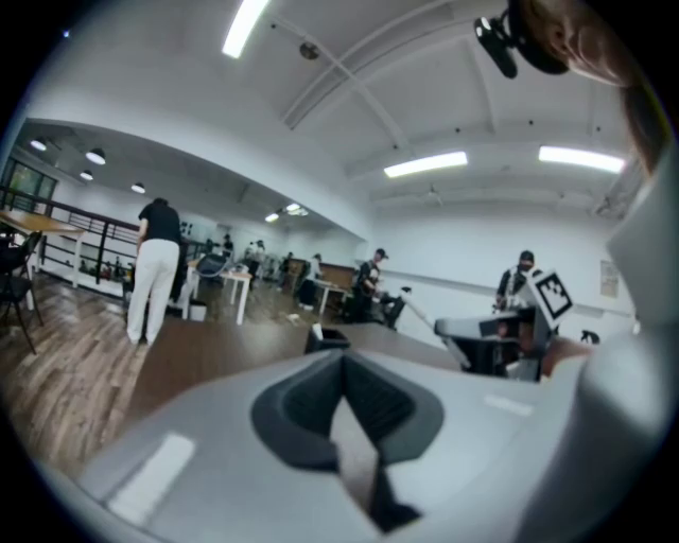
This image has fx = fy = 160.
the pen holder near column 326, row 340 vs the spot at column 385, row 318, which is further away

The spot at column 385, row 318.

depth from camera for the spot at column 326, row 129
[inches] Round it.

88 in.

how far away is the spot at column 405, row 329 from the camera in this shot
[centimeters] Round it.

325 cm.

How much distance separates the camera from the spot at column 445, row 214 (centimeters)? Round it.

297 cm.

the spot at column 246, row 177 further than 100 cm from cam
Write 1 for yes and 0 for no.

1

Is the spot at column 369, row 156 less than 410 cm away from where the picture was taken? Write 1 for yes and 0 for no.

1

